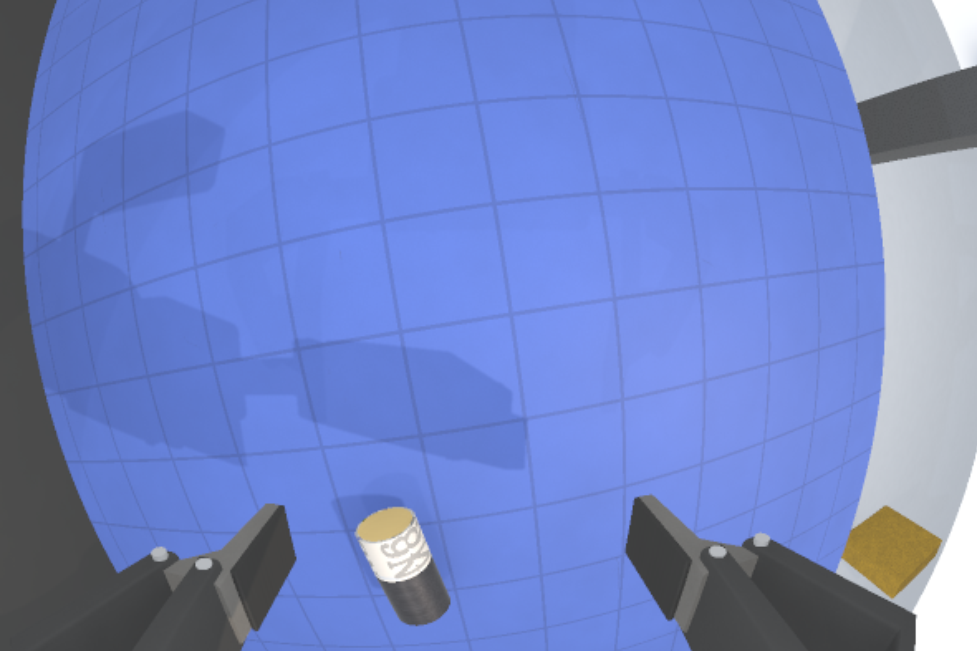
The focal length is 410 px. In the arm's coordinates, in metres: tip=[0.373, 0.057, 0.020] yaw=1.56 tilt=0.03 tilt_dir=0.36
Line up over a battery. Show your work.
Battery: at (403, 565)
Going straight down, the gripper lands at: (457, 470)
Error right in the picture ≈ -0.022 m
Error up in the picture ≈ -0.030 m
Picture right, in the arm's axes = (cos(yaw), sin(yaw)) = (cos(1.56), sin(1.56)) = (0.011, 1.000)
Picture up, in the arm's axes = (-sin(yaw), cos(yaw)) = (-1.000, 0.011)
Move = error right × picture right + error up × picture up = -0.022 × (0.011, 1.000) + (-0.030) × (-1.000, 0.011) = (0.030, -0.022) m
Goal = tip + move = (0.373, 0.057) + (0.030, -0.022) = (0.403, 0.035) m
Length of the move = √(0.030² + (-0.022)²) = 0.037 m
Lined up already (within 0.02 m)? 0.037 ≥ 0.02, so no
